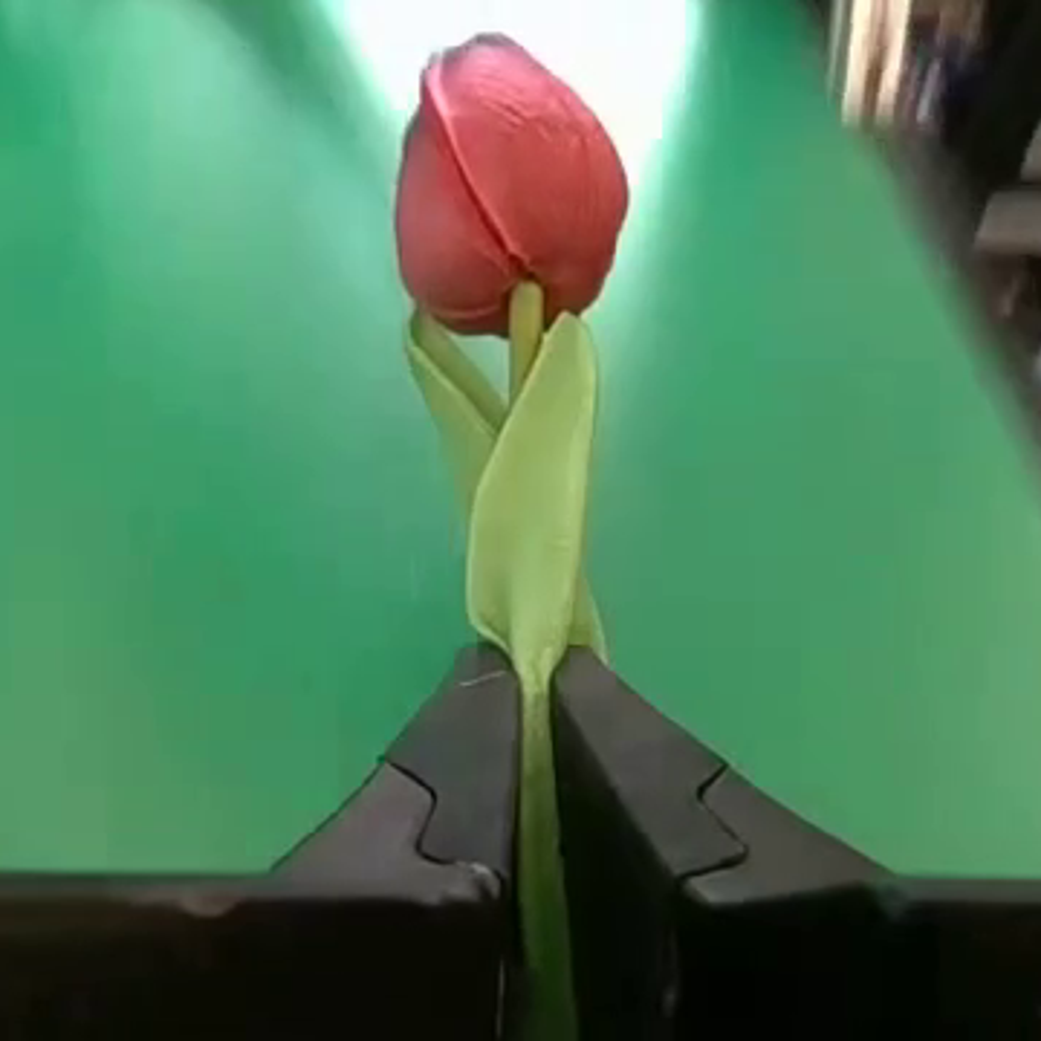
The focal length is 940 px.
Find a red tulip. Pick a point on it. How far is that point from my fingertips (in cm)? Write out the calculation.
Where the fingertips would meet: at (526, 693), depth ≈ 11.0 cm
Red tulip: at (513, 177), depth ≈ 12.0 cm
Forward = object depth - fingertip depth = 12.0 - 11.0 = 1.0 cm
Right of the fingertips ≈ -0.1 cm
Down from the fingertips ≈ -6.4 cm
Total distance = √(forward² + right² + down²) = √(1.0² + (-0.1)² + (-6.4)²) = 6.5 cm
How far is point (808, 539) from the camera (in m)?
0.198
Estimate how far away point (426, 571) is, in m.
0.185
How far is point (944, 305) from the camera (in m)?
0.251
